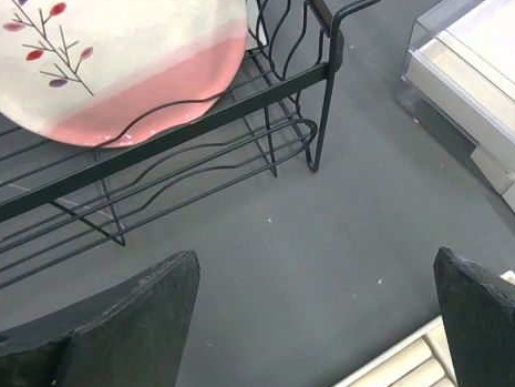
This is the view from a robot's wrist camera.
Does the plate located at (80, 33) sit on the left-hand side of the gripper in this picture? Yes or no?
Yes.

how much further forward from fingertips to the plate located at (80, 33)
Reply in plain English.
Something like 217 millimeters.

